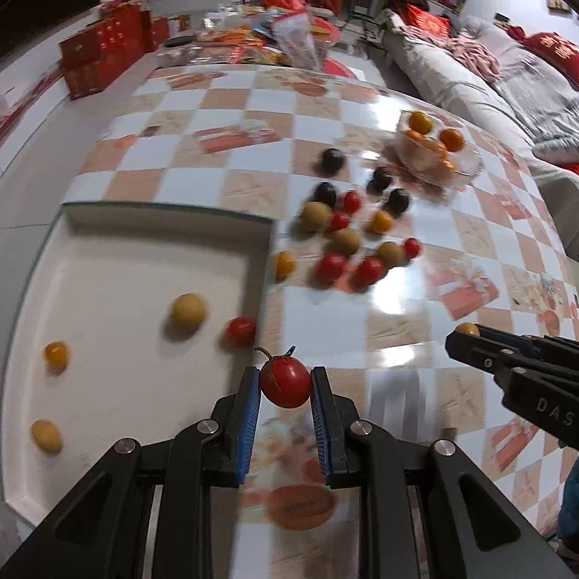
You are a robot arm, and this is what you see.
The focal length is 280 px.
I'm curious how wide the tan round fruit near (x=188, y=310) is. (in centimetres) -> 2.8 cm.
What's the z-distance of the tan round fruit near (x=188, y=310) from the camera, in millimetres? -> 176 mm.
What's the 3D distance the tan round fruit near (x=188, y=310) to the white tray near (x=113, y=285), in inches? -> 3.4 in.
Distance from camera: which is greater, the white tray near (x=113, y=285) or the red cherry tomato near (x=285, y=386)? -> The white tray.
